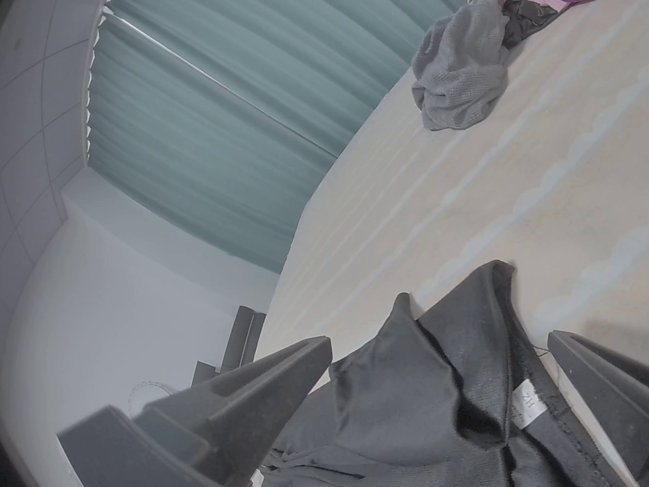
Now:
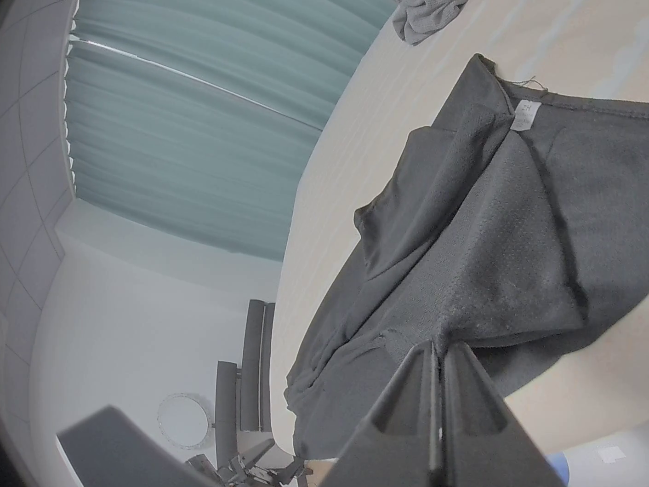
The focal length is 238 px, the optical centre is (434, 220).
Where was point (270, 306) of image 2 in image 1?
[259, 316]
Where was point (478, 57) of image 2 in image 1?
[490, 270]
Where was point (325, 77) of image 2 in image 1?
[343, 101]
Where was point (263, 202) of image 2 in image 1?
[267, 213]
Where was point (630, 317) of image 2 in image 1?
out of view
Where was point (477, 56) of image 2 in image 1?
[490, 267]
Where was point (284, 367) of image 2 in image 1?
hidden
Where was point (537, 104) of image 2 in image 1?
[541, 406]
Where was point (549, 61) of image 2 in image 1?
[584, 335]
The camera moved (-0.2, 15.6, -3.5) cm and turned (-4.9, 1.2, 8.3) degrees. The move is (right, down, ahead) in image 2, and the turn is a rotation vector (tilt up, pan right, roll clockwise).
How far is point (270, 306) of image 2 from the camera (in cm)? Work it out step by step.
Same point in image 1: (259, 316)
Lens distortion: too large to triangulate
Depth by eye: about 193.4 cm
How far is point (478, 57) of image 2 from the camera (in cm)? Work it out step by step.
Same point in image 1: (490, 270)
Lens distortion: too large to triangulate
Depth by eye: about 18.5 cm
